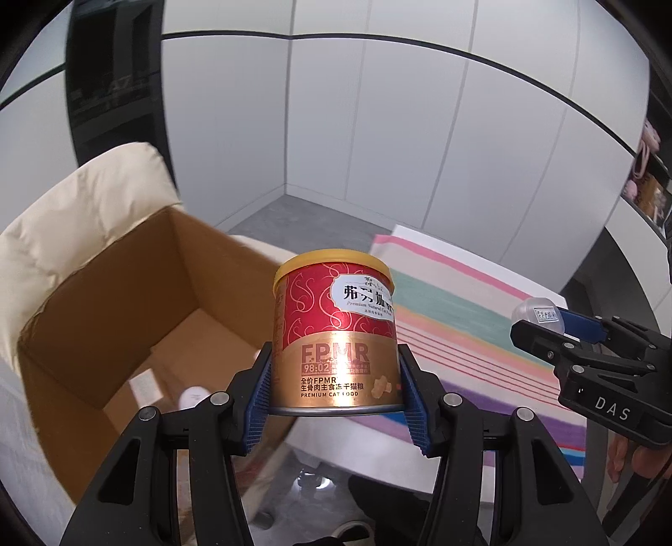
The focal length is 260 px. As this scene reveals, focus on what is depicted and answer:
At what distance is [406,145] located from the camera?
106.4cm

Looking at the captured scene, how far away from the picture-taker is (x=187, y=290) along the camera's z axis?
0.391 meters

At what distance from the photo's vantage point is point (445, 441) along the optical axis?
0.061 m

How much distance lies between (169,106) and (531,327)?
1.127 m

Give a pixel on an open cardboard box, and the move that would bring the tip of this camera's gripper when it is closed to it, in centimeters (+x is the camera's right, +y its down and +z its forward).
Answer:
(139,311), offset (-29.2, 0.7, 17.4)

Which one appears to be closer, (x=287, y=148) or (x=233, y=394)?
(x=233, y=394)

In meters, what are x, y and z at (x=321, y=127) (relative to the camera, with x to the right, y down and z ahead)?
(-0.065, -0.838, 1.199)

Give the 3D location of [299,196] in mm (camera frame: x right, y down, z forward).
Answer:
(-224, -563, 1585)

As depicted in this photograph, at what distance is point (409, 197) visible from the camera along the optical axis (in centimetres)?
123.6

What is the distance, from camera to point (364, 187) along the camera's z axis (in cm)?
132.7

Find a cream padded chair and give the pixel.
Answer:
(84, 198)

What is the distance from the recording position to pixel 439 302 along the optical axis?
0.459m

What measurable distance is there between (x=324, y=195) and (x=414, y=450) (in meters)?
1.439

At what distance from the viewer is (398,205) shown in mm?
1297

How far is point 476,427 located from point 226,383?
0.373 metres

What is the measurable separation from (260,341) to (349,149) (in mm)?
1172

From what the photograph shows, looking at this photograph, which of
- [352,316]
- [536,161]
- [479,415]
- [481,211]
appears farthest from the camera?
[481,211]

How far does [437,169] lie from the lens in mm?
1065
